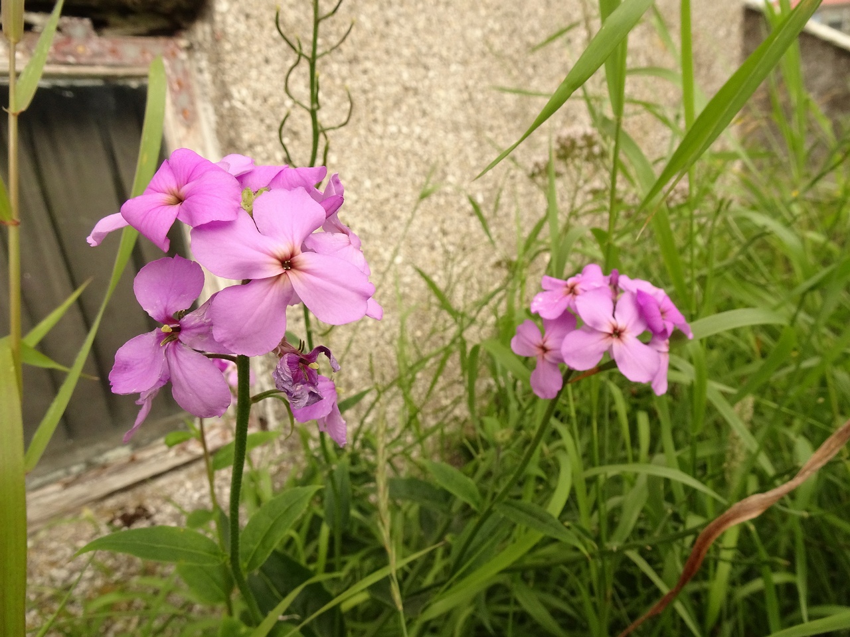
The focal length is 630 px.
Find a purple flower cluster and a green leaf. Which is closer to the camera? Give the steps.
Purple flower cluster: at (266, 271), depth ≈ 8.4 cm
Green leaf: at (119, 265), depth ≈ 12.4 cm
Comparison: 8.4 < 12.4
Answer: purple flower cluster
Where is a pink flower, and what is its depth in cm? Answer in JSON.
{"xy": [276, 273], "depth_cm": 8.5}
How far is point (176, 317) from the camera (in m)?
0.092
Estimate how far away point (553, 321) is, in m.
0.140
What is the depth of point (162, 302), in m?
0.089
